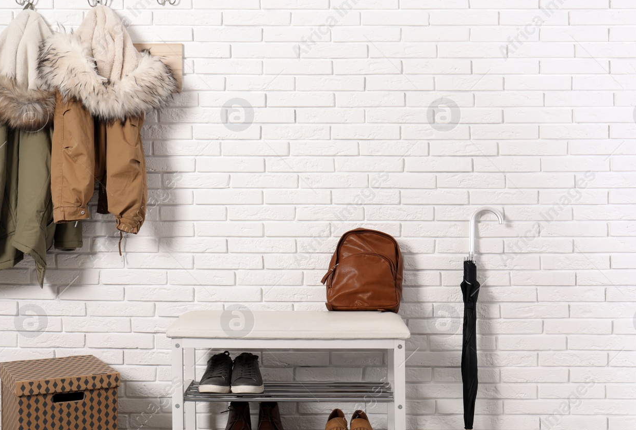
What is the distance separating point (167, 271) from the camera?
8.56 ft

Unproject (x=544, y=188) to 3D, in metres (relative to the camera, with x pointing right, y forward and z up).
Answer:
(0.97, 2.54, 0.11)

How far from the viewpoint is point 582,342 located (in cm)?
254

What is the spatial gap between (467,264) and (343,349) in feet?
2.04

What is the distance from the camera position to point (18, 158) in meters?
2.49

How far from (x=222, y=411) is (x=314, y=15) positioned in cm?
172

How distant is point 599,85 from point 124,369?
2.37 metres

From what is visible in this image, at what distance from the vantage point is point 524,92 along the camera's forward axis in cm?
254

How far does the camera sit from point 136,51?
99.2 inches

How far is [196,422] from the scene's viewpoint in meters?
2.58

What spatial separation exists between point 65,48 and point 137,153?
0.48 meters

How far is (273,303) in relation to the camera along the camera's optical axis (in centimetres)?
259

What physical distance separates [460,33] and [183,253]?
151cm

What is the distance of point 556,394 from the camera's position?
2.54m

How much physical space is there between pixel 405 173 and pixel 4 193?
163 cm

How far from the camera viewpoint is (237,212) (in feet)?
8.51

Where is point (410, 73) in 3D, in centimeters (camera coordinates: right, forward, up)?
(39, 255, 60)

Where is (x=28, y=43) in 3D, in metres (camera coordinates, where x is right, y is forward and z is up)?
(-1.15, 2.44, 0.68)
